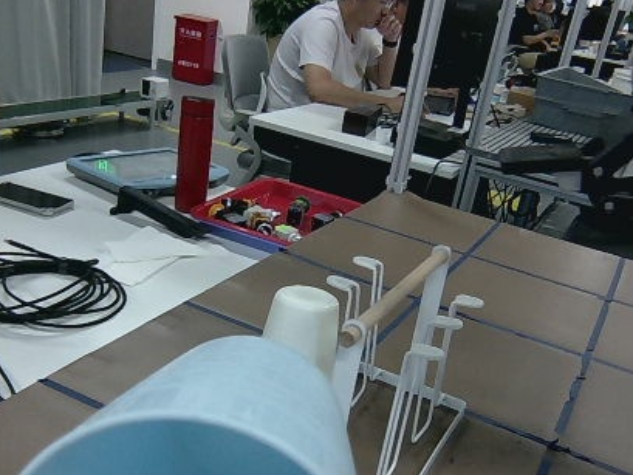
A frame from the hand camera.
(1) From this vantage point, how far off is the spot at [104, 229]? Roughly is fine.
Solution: 129 cm
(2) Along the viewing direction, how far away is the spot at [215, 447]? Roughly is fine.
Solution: 21 cm
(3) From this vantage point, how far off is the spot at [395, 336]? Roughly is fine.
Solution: 92 cm
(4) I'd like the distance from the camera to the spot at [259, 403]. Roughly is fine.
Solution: 15 cm
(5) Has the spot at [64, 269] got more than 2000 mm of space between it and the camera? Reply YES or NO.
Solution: NO
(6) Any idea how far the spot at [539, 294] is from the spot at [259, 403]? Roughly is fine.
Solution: 104 cm
